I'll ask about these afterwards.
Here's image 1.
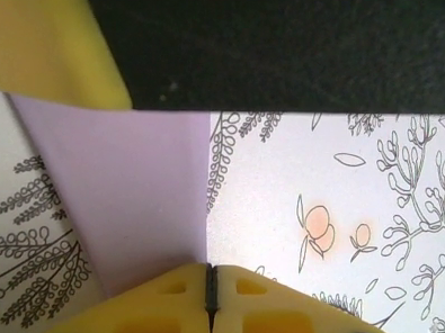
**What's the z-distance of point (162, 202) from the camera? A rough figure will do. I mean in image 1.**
4 inches.

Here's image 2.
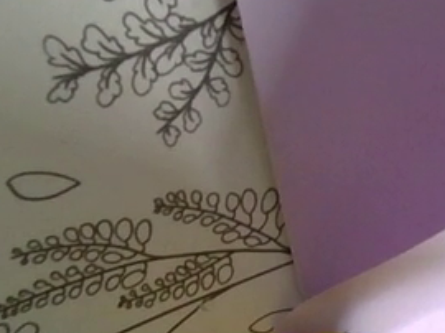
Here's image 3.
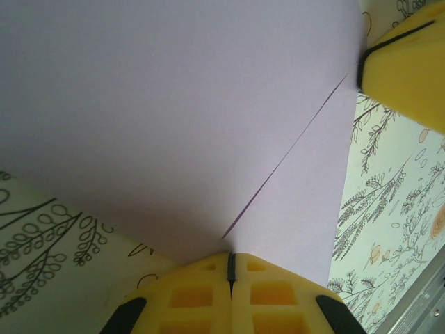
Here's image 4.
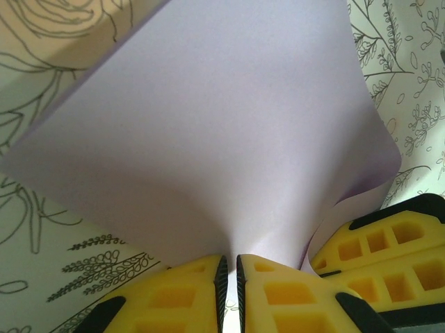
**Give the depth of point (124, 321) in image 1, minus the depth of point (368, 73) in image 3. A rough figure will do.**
-1 inch.

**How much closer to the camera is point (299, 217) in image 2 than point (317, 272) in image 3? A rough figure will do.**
2 inches.

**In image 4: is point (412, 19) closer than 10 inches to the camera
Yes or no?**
Yes.

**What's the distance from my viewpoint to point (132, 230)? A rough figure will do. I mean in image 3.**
3 inches.

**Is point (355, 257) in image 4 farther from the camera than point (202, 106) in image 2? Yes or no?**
Yes.

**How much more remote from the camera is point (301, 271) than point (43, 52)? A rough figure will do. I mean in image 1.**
3 inches.

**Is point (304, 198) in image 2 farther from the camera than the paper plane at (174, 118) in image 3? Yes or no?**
Yes.

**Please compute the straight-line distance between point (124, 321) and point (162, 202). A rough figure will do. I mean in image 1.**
1 inch.

